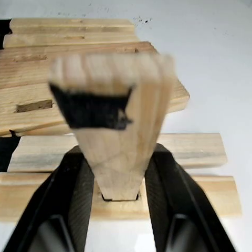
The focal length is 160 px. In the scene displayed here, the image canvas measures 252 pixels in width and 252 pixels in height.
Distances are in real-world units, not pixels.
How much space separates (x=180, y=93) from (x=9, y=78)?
0.194 m

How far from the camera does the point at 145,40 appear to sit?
0.281 m

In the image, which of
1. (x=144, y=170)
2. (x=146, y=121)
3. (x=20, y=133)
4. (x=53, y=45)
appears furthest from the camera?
(x=53, y=45)

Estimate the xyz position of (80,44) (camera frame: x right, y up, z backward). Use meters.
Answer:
(-0.067, 0.120, -0.242)

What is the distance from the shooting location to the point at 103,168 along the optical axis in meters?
0.069

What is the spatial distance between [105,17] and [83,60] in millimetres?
332

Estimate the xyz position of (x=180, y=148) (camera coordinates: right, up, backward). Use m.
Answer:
(0.053, -0.022, -0.153)

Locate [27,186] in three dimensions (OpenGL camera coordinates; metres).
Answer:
(-0.072, -0.044, -0.115)

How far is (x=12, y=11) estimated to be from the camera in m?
0.301

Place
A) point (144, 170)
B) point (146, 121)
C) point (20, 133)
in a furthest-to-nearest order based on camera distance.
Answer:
point (20, 133)
point (144, 170)
point (146, 121)

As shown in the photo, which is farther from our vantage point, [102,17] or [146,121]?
[102,17]

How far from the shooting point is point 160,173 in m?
0.064

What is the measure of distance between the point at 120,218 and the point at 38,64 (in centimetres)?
19.4

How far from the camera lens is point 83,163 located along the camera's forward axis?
67mm

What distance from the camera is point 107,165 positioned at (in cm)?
6.6

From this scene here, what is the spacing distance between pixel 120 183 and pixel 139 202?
40 millimetres

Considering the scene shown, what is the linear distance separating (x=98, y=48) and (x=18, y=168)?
192mm

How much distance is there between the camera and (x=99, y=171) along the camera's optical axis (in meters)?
0.072

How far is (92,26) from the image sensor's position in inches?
10.50

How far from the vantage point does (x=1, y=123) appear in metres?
0.145

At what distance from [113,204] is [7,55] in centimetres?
22.2

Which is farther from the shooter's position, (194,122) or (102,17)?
(102,17)

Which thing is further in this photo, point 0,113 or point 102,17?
point 102,17
